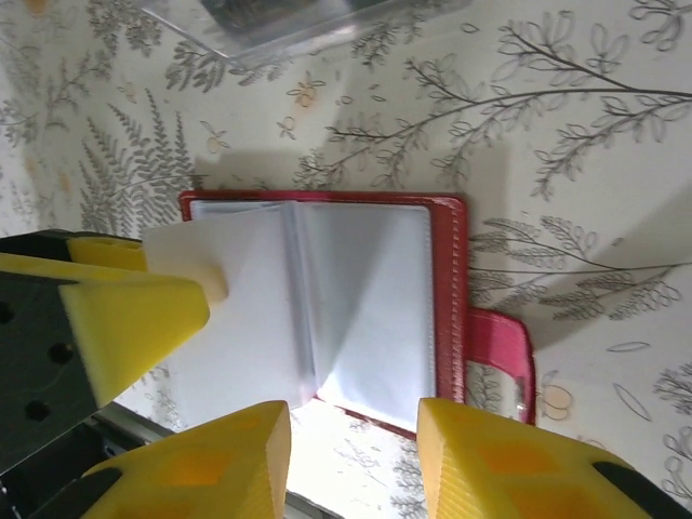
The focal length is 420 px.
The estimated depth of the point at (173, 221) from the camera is 24.6 cm.
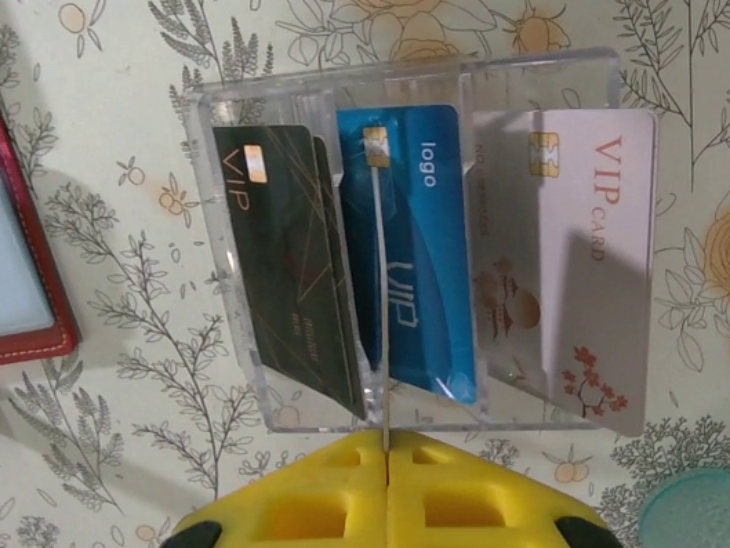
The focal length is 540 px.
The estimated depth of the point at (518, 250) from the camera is 15.0 cm.
